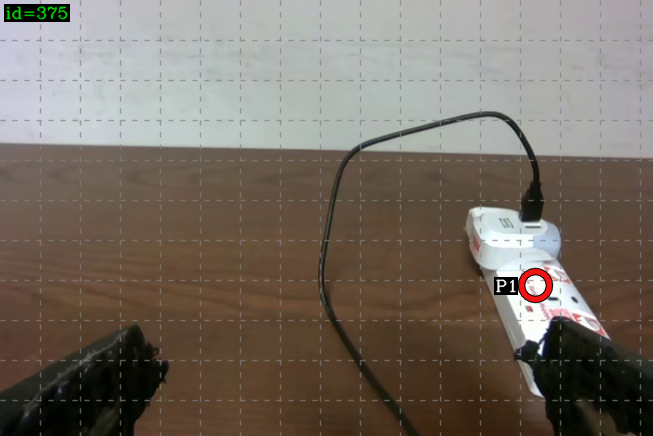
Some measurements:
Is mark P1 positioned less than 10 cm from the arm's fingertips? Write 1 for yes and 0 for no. 0
